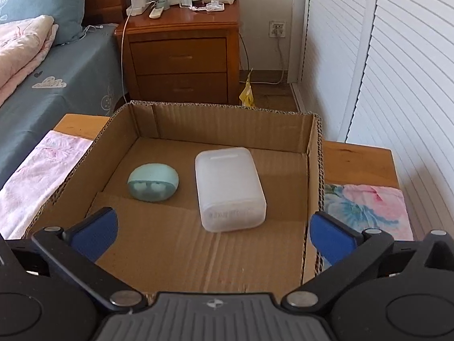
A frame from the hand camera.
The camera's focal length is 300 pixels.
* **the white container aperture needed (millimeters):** 63
